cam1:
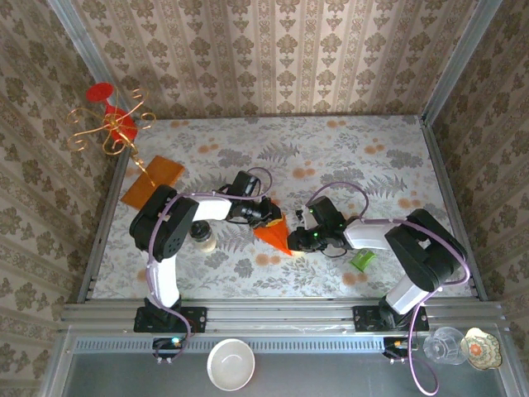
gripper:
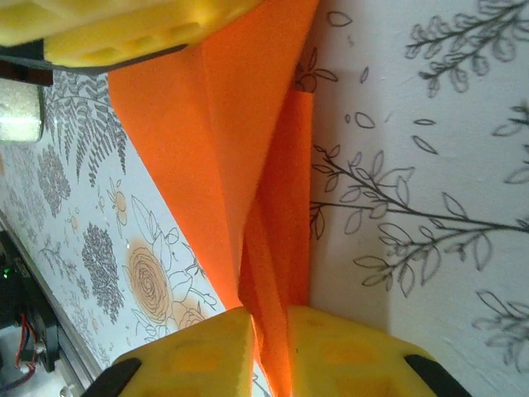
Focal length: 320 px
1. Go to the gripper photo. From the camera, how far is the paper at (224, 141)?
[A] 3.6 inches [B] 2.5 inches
A
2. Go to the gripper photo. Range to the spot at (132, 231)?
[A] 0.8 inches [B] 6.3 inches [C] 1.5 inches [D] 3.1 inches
B
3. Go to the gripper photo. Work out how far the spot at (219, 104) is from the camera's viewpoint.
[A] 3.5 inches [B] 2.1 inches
A
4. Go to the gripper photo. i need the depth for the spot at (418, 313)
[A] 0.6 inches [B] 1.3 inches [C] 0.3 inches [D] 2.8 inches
D
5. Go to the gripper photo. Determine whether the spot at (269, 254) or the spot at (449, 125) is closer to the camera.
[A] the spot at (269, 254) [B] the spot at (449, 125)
B
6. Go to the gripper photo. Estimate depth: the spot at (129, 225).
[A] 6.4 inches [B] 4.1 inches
A
